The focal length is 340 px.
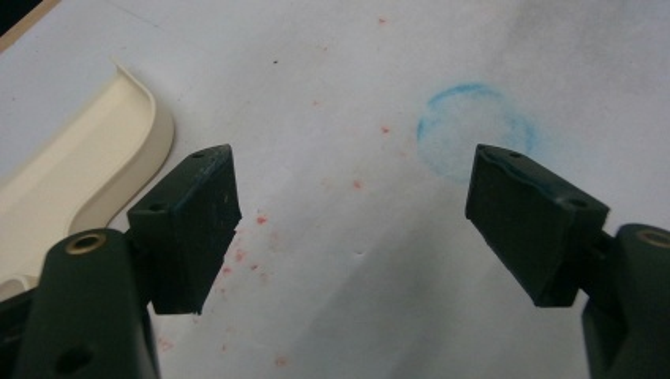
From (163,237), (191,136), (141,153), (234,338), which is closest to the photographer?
(163,237)

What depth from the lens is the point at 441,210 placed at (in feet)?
0.43

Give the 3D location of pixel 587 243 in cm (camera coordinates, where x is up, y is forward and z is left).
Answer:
(-1.1, 7.1, -5.3)

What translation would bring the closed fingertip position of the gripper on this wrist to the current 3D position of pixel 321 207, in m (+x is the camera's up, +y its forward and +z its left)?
(-0.012, 0.040, 0.011)

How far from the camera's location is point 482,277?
0.389 feet

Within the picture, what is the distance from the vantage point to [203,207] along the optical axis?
0.09m

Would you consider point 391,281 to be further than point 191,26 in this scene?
No

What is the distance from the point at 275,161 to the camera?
16.6cm

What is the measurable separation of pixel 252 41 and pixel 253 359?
0.18m

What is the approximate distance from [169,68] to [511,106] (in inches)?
8.08

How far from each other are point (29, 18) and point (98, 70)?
215 millimetres

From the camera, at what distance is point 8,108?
0.861ft

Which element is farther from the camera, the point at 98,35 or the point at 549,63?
the point at 98,35

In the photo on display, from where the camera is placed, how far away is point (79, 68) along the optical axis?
25.9 cm

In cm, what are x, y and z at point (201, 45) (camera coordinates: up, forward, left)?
(9.6, 22.6, 8.9)

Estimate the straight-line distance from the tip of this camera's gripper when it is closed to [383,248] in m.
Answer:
0.04

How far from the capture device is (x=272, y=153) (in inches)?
6.63

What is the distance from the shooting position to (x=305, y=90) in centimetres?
18.1

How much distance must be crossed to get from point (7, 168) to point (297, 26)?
0.22 m

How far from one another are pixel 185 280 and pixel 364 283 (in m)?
0.07

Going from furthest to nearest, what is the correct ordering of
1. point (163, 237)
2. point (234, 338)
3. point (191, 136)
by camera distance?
point (191, 136), point (234, 338), point (163, 237)

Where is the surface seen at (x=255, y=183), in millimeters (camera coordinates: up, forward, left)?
(3, 163, 38)

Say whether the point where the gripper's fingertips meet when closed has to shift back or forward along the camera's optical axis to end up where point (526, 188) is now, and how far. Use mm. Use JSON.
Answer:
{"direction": "back", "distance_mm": 27}

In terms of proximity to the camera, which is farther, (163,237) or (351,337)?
(351,337)

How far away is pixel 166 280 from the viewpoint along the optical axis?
0.255ft

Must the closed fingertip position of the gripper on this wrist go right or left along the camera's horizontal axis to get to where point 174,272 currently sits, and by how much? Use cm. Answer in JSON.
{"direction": "left", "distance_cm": 4.1}

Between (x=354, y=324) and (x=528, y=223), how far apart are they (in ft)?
0.23
